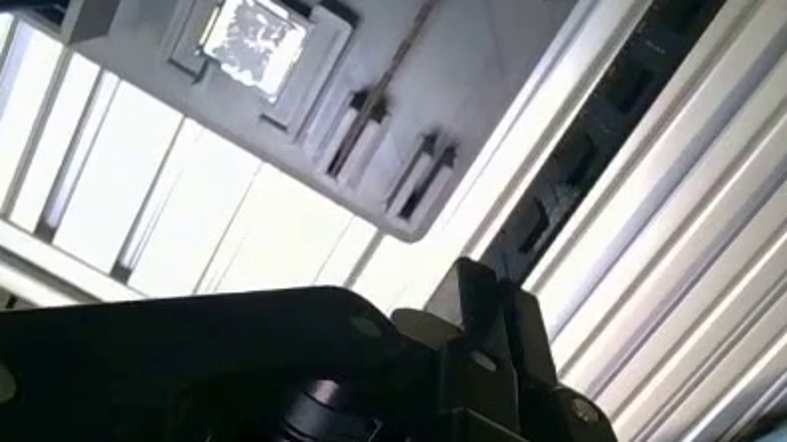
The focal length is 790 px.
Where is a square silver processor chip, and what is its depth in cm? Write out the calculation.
Position in the image: (254, 36)
Edges: (213, 14), (294, 62)
Apparent size = √((294 - 213)² + (62 - 14)²) = 94 px
True size ≈ 3.6 cm
Depth = focal length · true size / apparent size = 790 · 3.6 / 94 = 30.3 cm
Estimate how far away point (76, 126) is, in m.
0.355
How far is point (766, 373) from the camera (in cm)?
41.0
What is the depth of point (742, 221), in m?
0.373
